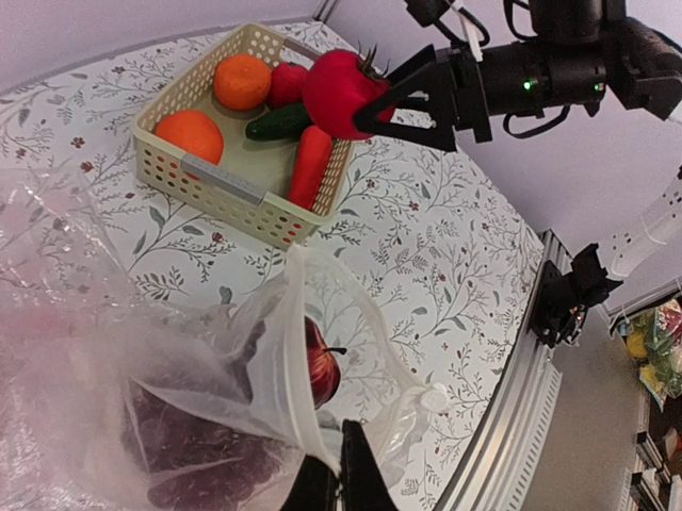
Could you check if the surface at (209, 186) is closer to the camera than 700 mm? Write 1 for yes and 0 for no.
1
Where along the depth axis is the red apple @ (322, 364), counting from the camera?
216 mm
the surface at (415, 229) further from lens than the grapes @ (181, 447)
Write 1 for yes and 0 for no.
1
